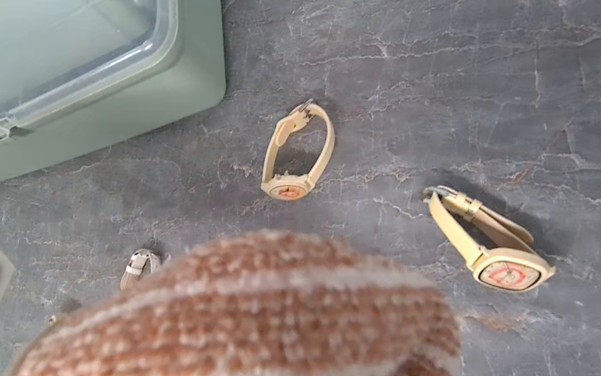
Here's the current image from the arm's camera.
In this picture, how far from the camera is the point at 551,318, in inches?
I'd estimate 11.1 in.
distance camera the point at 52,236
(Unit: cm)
Estimated at 42.6 cm.
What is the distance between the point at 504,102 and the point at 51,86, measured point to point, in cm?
Roughly 33.2 cm.
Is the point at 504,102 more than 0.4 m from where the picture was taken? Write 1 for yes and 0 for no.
0
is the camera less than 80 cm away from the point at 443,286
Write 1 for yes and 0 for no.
1
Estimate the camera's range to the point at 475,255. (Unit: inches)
Maybe 11.0 in.
